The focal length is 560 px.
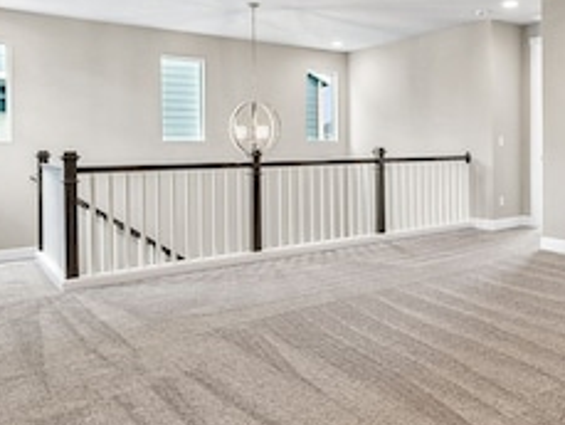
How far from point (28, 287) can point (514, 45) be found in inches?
229

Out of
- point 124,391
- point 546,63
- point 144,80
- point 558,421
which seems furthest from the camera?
point 144,80

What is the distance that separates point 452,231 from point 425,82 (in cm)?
225

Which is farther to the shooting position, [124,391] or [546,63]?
[546,63]

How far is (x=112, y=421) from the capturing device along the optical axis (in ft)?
9.11

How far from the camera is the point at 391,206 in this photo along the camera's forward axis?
784 cm

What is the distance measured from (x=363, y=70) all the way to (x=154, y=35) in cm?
310

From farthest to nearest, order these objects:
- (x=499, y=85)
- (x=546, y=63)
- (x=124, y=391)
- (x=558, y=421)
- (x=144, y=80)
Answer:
(x=144, y=80)
(x=499, y=85)
(x=546, y=63)
(x=124, y=391)
(x=558, y=421)

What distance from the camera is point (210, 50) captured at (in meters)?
8.38

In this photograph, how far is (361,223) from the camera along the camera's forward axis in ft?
28.4

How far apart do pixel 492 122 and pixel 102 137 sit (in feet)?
16.1

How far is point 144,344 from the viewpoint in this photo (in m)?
3.74

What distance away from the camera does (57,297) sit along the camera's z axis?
513 centimetres

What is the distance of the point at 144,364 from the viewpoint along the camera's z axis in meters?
3.41

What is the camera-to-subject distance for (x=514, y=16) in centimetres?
623

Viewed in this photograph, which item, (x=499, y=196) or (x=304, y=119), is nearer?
(x=499, y=196)

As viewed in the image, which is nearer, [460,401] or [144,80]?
[460,401]

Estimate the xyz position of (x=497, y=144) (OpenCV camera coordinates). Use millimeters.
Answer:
(2799, -873, 6720)

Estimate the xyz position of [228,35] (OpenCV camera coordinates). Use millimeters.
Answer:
(-638, -2585, 8326)

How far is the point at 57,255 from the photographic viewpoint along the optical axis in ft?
18.7

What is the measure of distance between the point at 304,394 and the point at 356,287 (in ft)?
6.20

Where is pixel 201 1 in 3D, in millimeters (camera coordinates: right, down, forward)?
(-776, -2343, 6360)

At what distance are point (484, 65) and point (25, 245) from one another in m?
5.73
